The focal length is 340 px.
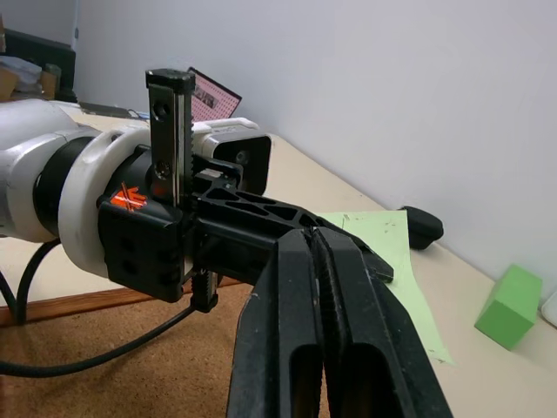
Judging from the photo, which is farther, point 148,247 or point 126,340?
point 126,340

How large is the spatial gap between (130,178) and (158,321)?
17.9 cm

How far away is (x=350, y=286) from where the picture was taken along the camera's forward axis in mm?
68

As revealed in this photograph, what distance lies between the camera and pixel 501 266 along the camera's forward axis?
0.623 metres

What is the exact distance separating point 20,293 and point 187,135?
0.183 m

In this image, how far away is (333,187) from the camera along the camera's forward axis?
792 millimetres

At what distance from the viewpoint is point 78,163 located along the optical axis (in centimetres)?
12.7

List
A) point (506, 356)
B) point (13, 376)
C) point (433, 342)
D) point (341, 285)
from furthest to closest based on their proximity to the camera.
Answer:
point (506, 356) > point (13, 376) > point (433, 342) > point (341, 285)

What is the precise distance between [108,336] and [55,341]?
0.033 meters

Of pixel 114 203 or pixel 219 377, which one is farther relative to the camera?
pixel 219 377

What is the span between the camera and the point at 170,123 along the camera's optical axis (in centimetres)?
11.7

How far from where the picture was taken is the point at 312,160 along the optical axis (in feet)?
3.023

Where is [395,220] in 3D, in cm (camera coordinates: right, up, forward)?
(5.4, -0.5, 15.1)

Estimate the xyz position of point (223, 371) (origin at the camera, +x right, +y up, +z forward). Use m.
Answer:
(-0.037, -0.119, 0.254)

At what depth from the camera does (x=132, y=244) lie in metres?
0.127

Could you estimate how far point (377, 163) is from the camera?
2.564ft

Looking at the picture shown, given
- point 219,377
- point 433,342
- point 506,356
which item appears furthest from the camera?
point 506,356

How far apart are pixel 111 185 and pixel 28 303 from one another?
0.601 ft

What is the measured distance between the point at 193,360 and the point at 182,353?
1.0cm

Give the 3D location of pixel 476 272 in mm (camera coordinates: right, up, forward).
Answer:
(359, -109, 602)

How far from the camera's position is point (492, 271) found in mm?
633

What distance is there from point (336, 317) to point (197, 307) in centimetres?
14.4

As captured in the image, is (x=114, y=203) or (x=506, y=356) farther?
(x=506, y=356)
